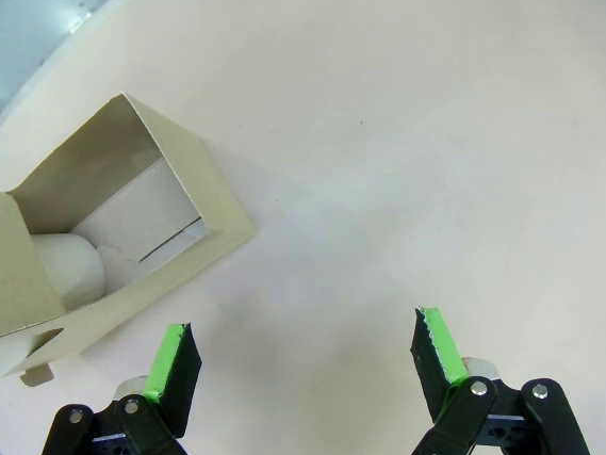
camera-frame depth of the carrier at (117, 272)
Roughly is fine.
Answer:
26 cm
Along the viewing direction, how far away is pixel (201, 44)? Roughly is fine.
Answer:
26 cm
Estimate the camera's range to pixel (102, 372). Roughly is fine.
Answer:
26 cm
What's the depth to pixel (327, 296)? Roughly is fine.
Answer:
24 cm
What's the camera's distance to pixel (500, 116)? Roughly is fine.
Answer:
23 cm
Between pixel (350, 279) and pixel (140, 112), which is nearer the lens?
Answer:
pixel (140, 112)
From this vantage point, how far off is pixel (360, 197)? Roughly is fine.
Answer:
24 cm
